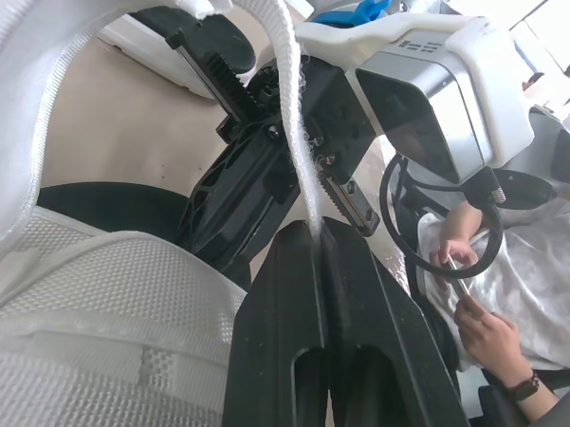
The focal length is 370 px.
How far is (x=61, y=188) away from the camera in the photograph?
14.2 cm

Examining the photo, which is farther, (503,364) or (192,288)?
(503,364)

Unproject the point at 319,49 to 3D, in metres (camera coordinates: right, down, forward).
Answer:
(0.013, -0.063, 0.144)

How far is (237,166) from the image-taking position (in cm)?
13.9

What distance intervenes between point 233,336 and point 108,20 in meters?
0.075

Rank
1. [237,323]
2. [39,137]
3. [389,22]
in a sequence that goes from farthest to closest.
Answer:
[389,22] → [39,137] → [237,323]

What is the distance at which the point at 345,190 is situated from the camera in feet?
0.537

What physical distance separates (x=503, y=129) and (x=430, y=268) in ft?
0.435

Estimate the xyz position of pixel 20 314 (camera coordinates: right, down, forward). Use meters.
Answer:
(-0.057, 0.022, 0.079)

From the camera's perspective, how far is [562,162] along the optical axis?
26.7 cm

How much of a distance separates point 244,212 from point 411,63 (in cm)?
7.2

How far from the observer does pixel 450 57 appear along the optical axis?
0.101 m

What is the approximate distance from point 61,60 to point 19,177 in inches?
1.13

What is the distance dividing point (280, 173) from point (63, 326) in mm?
90

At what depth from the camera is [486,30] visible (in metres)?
0.100

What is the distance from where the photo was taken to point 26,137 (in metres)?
0.083

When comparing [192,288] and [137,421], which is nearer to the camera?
[137,421]

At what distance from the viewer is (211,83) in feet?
0.482

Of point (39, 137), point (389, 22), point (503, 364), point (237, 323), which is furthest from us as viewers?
point (503, 364)

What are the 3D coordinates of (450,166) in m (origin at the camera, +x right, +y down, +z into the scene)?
(0.051, -0.015, 0.115)

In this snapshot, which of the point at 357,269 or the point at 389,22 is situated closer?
the point at 357,269

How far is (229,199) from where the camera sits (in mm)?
135

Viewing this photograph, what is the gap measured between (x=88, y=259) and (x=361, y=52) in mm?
109
